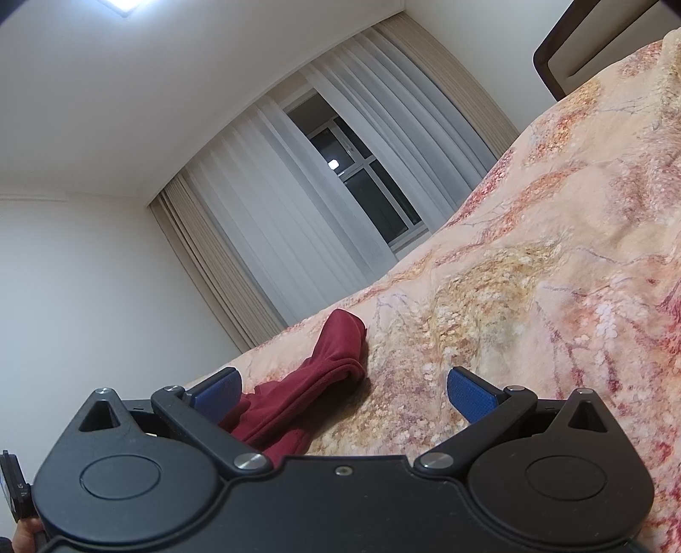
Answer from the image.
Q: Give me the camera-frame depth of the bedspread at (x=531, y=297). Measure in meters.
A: 0.18
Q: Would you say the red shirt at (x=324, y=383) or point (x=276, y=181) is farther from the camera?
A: point (x=276, y=181)
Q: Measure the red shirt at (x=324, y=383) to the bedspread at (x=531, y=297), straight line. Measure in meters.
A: 0.15
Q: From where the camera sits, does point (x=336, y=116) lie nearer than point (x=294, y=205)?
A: No.
